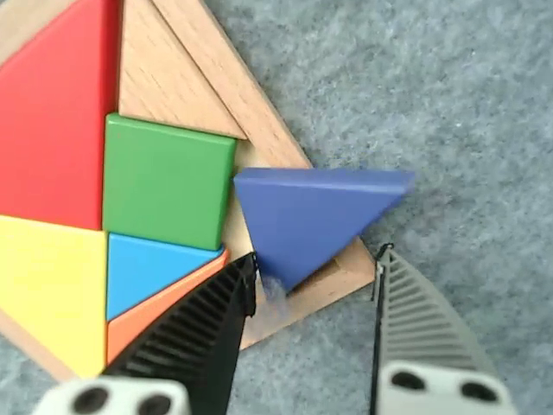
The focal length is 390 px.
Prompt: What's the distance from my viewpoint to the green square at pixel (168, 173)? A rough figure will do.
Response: 11cm.

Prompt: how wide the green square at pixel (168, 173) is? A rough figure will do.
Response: About 3cm across.

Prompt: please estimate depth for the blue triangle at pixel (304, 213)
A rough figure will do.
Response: The camera is 11cm from the blue triangle at pixel (304, 213).

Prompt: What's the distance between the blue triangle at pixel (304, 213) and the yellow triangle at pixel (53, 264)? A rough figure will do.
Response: Around 8cm, point to point.

